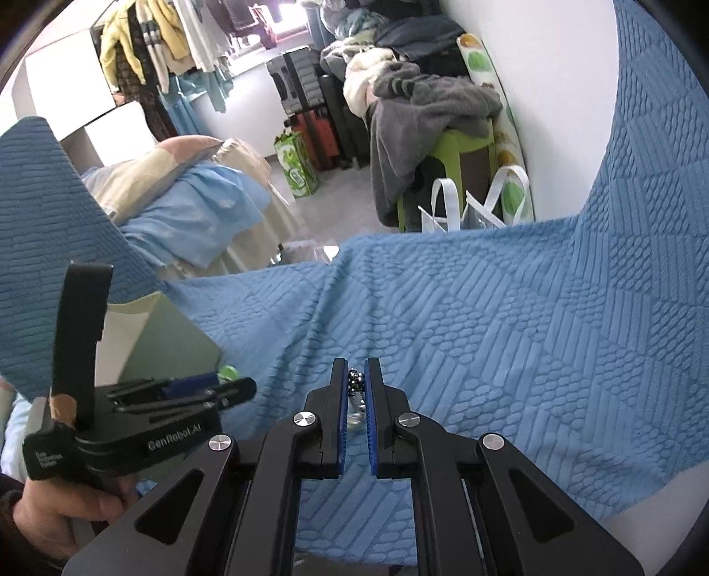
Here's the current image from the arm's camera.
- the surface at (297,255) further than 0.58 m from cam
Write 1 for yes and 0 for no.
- 1
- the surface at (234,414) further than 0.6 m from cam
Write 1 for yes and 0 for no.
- 0
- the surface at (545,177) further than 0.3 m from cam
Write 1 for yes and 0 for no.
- 1
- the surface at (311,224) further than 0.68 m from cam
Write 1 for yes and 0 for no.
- 1
